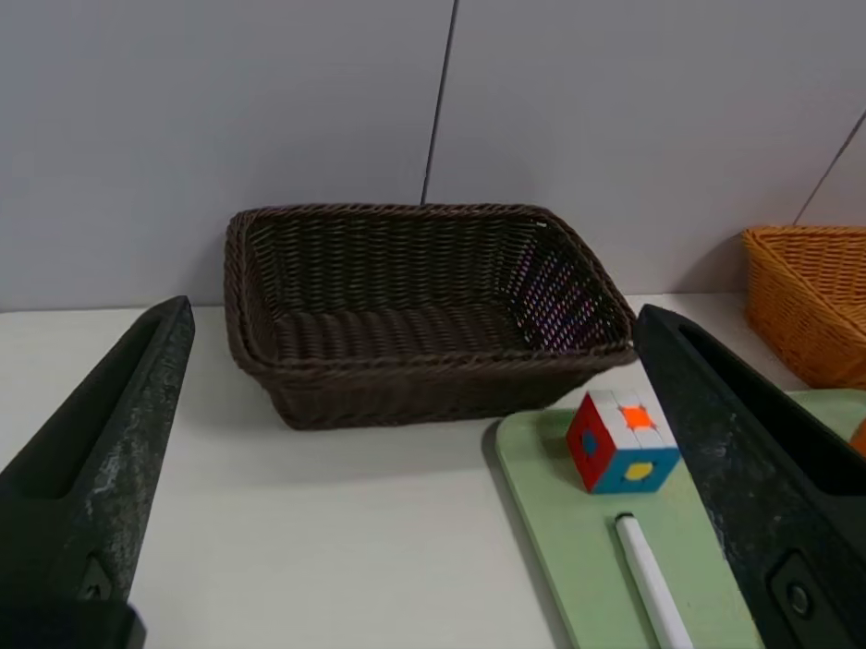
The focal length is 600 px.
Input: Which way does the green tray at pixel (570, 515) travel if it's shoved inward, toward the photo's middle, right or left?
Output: left
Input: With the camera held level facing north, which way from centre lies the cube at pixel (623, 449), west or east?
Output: east
